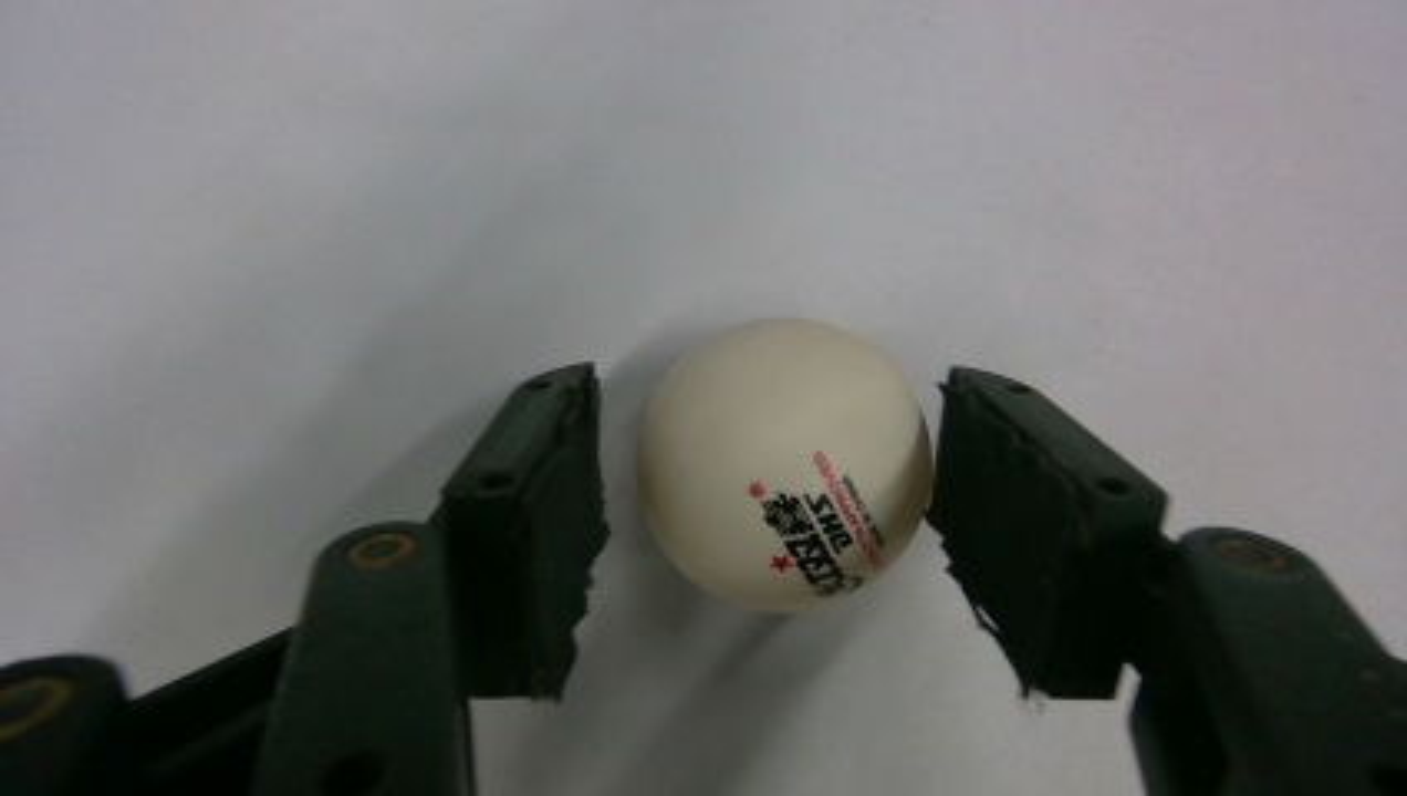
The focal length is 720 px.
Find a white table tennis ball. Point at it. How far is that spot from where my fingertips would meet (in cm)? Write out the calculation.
Where the fingertips would meet: at (769, 439), depth: about 11.2 cm
White table tennis ball: at (784, 436), depth: about 8.2 cm
Ahead = object depth - fingertip depth = 8.2 - 11.2 = -3.0 cm
Right of the fingertips: about -0.1 cm
Down from the fingertips: about -0.2 cm
Distance = sqrt(ahead^2 + right^2 + down^2) = sqrt((-3.0)^2 + (-0.1)^2 + (-0.2)^2) = 3.0 cm
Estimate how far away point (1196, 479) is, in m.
0.123
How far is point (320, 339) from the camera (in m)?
0.115
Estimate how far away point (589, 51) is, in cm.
12.4
